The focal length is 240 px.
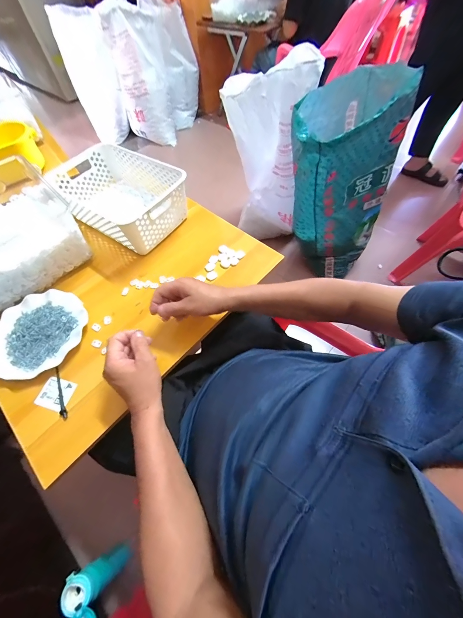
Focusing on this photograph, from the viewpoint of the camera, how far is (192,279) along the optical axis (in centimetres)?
41.9

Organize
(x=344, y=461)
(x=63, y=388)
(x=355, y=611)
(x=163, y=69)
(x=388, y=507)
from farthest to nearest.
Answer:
1. (x=163, y=69)
2. (x=63, y=388)
3. (x=344, y=461)
4. (x=388, y=507)
5. (x=355, y=611)

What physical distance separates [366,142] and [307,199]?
0.210m

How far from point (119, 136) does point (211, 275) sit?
180.8 centimetres

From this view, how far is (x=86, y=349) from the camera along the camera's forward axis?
0.466 metres

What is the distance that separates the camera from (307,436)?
0.232 meters

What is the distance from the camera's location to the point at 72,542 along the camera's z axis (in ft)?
2.293

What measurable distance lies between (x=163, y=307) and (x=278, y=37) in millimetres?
2032

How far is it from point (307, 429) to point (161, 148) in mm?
2220

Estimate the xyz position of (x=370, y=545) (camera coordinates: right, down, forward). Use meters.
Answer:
(0.084, 0.142, 0.145)

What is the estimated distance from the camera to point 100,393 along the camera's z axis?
42.8 cm

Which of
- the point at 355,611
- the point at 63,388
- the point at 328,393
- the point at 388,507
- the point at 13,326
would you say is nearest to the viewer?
the point at 355,611

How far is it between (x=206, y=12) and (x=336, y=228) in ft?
5.647

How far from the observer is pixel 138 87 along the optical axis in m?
1.481

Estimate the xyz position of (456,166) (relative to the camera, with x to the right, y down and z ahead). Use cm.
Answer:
(149.6, -94.8, 160.2)

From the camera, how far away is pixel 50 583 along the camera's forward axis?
59.9cm

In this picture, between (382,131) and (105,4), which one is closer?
(382,131)

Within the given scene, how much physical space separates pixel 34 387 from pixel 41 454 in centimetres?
11.9

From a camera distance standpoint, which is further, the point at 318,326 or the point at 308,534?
the point at 318,326

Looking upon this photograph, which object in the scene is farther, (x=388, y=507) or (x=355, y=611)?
(x=388, y=507)

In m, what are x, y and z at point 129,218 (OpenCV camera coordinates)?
(-0.286, -0.253, 0.675)

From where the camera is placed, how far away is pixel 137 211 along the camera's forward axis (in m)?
0.666

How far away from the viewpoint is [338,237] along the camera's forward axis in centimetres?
93.9
